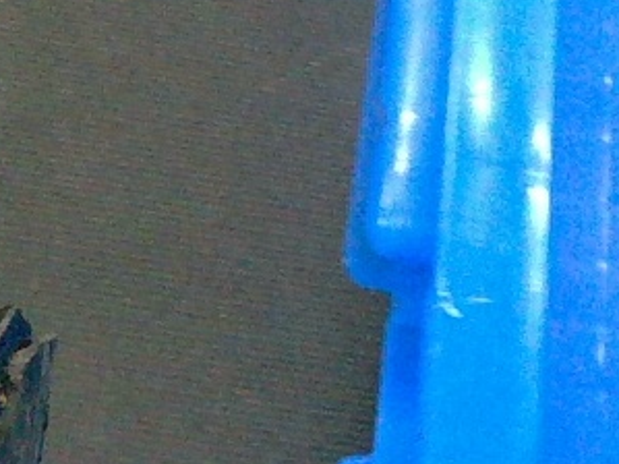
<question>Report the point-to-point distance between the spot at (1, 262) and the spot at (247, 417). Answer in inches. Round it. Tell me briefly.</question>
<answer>I'd say 4 inches.</answer>
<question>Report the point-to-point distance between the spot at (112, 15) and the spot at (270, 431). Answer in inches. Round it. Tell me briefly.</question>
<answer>I'd say 6 inches.</answer>
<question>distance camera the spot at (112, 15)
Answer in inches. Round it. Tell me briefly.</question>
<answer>That's 12 inches.</answer>
